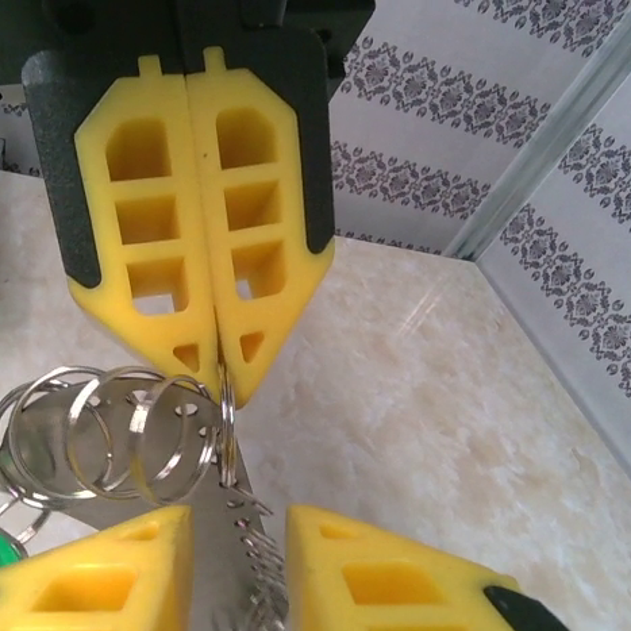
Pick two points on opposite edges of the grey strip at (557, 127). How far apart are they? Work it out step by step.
Actual span ≈ 4.8 cm
Endpoints: (547, 119), (574, 140)
Span in pixels = sqrt((574 - 547)^2 + (140 - 119)^2) = 34 px
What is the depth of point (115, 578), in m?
0.07
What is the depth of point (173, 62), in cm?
9.3
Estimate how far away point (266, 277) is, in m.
0.11
